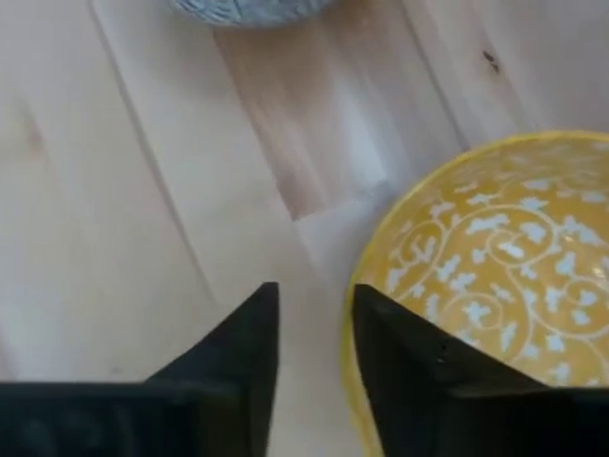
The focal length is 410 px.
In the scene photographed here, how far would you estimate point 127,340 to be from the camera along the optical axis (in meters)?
0.170

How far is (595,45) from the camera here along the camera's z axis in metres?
0.177

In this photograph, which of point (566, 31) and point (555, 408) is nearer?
point (555, 408)

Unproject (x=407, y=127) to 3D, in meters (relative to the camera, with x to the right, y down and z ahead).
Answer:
(0.043, -0.043, 0.176)

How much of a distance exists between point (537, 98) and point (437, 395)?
0.519 ft

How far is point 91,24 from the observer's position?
0.177 m

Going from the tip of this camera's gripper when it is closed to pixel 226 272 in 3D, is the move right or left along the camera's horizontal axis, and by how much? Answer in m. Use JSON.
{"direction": "left", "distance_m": 0.036}

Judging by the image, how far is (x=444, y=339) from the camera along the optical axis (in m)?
0.075

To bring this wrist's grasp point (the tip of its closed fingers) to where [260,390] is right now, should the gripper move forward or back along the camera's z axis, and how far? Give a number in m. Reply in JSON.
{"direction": "back", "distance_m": 0.037}

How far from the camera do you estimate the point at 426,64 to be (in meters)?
0.177

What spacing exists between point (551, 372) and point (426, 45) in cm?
14.1

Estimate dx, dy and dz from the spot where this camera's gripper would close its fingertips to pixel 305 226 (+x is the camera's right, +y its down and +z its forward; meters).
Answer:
(-0.004, -0.020, 0.063)

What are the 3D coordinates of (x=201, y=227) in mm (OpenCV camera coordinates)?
(-44, 0, 172)

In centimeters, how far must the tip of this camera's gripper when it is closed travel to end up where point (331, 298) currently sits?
6.4

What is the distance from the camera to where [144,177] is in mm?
174

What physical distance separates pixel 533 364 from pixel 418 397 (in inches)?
4.71

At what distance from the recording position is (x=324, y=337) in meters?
0.171

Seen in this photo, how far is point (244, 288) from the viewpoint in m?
0.171

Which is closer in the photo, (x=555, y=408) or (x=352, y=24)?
(x=555, y=408)

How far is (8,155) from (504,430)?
0.207 meters

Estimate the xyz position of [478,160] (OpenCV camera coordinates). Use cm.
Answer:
(6.3, -2.5, 15.3)

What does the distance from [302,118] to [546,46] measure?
4.17 inches

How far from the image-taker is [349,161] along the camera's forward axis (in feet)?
0.576

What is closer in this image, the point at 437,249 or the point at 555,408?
the point at 555,408

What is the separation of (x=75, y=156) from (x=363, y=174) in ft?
0.411
